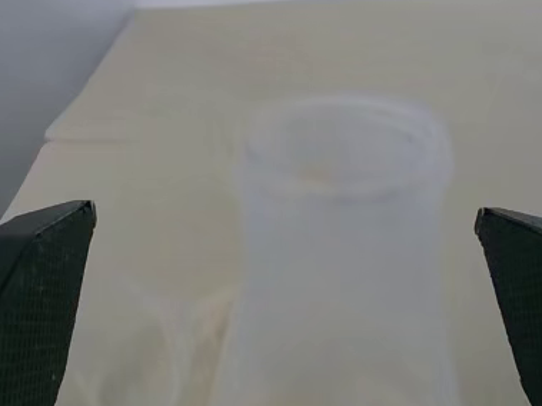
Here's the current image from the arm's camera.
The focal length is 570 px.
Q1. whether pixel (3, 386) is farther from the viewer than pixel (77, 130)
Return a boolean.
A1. false

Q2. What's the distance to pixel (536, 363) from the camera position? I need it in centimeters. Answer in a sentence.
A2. Pixel (536, 363) sits about 8.6 cm away.

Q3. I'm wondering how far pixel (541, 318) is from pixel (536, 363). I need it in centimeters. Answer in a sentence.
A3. I get 0.7 cm.

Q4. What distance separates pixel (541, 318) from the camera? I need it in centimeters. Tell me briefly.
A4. Approximately 8.6 cm.

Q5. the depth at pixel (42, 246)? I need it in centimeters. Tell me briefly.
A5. Roughly 7.7 cm.

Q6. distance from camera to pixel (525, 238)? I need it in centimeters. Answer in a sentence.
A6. That's 9.2 cm.

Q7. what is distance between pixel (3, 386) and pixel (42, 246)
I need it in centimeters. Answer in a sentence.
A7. I'd say 2.0 cm.

